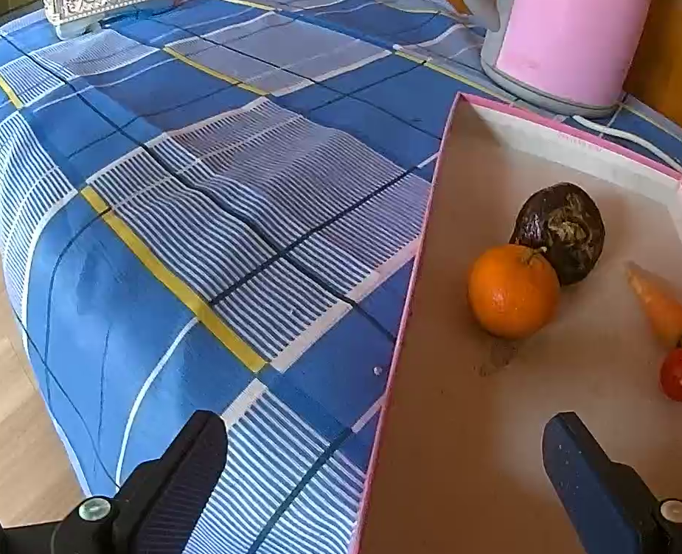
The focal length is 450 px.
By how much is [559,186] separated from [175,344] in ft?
0.613

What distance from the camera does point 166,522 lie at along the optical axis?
0.075 m

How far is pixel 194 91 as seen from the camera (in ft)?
1.062

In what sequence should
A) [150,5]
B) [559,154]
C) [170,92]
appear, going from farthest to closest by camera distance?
1. [150,5]
2. [170,92]
3. [559,154]

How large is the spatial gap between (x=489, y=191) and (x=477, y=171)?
0.066 ft

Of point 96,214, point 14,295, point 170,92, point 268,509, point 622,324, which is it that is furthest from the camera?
point 170,92

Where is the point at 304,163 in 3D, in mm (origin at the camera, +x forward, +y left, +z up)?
(256, 21, 65)

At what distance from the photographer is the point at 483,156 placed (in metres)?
0.281

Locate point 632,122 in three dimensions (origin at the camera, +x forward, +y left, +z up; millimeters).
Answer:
(376, -296, 163)

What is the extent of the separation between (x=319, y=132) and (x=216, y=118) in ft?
0.245

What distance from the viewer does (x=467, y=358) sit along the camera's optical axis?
17.7 cm

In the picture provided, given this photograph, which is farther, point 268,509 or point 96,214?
point 96,214

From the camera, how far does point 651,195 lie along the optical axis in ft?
0.907

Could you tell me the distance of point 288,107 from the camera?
313 millimetres

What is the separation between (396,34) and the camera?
447mm

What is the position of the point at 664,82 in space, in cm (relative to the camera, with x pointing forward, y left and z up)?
(40.7, -38.4, 24.2)

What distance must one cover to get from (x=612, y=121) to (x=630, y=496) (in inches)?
16.39

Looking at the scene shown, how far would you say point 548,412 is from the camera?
162mm

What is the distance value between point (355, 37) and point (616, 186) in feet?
0.974

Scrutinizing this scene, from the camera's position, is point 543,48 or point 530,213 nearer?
point 530,213

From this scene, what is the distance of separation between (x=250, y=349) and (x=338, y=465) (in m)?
0.058

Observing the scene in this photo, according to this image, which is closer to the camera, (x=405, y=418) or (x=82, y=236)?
(x=405, y=418)

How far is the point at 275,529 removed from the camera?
14.3 centimetres
